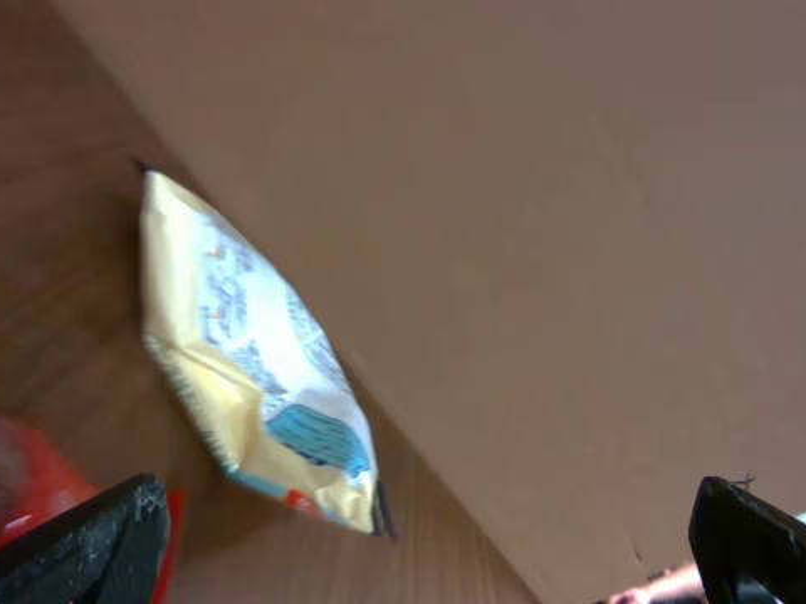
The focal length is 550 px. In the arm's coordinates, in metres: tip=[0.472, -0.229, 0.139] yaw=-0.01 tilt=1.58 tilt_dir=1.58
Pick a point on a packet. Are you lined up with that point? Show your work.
Packet: pixel (235, 341)
Spot straight below the gripper: below the image
Error right in the image: about -0.005 m
Error up in the image: about 0.172 m
Image right, in the arm's axes = (cos(yaw), sin(yaw)) = (cos(-0.01), sin(-0.01)) = (1.000, -0.010)
Image up, in the arm's axes = (-sin(yaw), cos(yaw)) = (0.010, 1.000)
Move = error right * image right + error up * image up = -0.005 * (1.000, -0.010) + 0.172 * (0.010, 1.000) = (-0.003, 0.172) m
Goal = tip + move = (0.472, -0.229) + (-0.003, 0.172) = (0.469, -0.057) m
Length of the move = sqrt((-0.003)^2 + 0.172^2) = 0.172 m
Lined up (within 0.02 m)? 0.172 >= 0.02, so no
